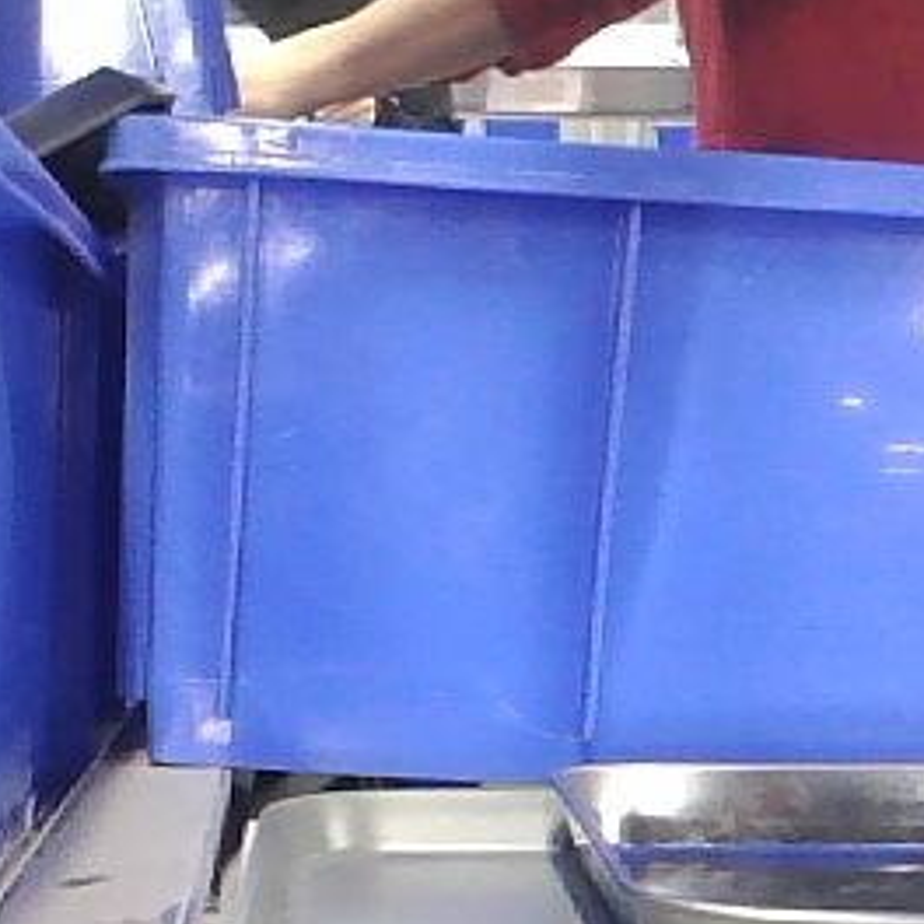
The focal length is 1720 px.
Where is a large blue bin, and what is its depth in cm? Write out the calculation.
Pixel: (551, 456)
Opposite edges: (803, 159), (803, 757)
Span in the image = 757 − 159 = 598 px
Actual span ≈ 16.7 cm
Distance from the camera = focal length × actual span ÷ span in the image = 1720 × 16.7 ÷ 598 = 48.0 cm
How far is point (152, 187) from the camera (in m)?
0.461
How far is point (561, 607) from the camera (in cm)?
48.7
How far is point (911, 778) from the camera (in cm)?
48.6
